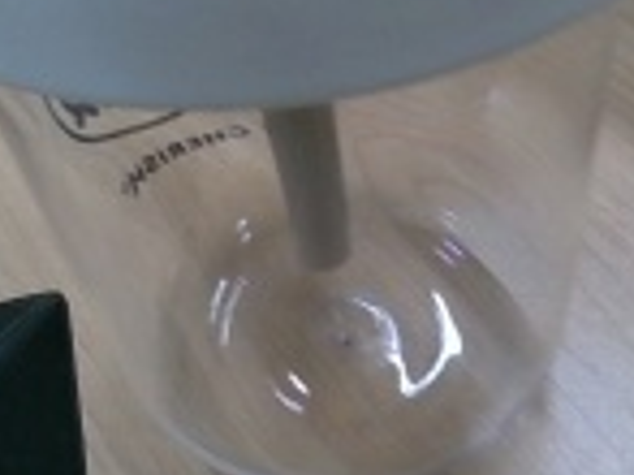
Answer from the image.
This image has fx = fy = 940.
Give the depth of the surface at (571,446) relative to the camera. 5.6 inches
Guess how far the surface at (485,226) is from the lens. 6.7 inches
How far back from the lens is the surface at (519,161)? 7.0 inches
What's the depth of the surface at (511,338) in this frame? 6.2 inches
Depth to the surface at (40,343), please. 3.4 inches
